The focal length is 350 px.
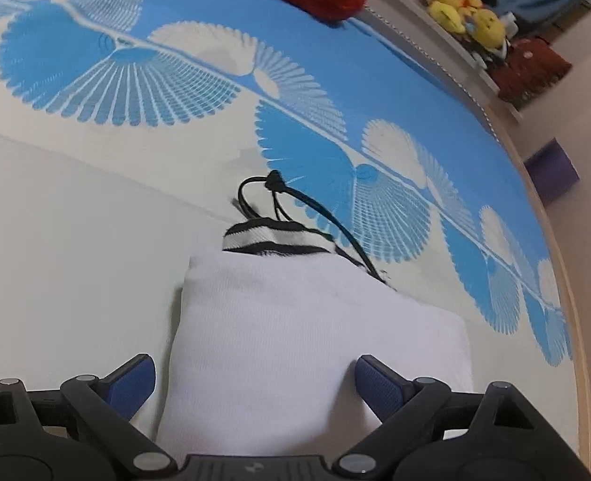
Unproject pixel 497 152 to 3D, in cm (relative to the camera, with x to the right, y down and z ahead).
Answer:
(67.4, -30.6, 100.0)

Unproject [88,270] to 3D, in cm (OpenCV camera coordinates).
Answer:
(-12.1, 1.6, 17.9)

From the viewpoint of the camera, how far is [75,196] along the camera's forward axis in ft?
0.643

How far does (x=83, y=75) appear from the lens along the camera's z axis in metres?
0.250

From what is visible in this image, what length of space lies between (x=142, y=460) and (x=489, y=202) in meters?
0.788

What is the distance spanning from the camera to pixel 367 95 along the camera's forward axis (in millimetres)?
558

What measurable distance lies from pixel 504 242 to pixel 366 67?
1.466 feet

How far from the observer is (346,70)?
577 mm

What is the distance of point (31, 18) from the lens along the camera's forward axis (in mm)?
243

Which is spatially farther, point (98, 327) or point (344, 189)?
point (344, 189)

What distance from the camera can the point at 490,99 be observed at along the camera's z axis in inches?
48.97

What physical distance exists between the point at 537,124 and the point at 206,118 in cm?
150.1

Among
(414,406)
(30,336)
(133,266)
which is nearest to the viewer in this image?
(414,406)

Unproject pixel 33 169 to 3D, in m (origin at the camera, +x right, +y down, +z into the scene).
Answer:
(-0.176, -0.054, 0.187)

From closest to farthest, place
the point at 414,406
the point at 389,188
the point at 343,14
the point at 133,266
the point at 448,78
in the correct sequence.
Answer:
the point at 414,406
the point at 133,266
the point at 389,188
the point at 343,14
the point at 448,78

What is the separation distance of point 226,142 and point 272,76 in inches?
6.72

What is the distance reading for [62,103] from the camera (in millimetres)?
224

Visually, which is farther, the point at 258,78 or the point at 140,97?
the point at 258,78

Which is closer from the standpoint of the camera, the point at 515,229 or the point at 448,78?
the point at 515,229

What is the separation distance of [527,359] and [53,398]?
63.5cm

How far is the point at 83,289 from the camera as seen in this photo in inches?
6.74

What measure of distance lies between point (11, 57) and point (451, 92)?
117.2 centimetres

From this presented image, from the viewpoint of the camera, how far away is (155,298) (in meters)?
0.193
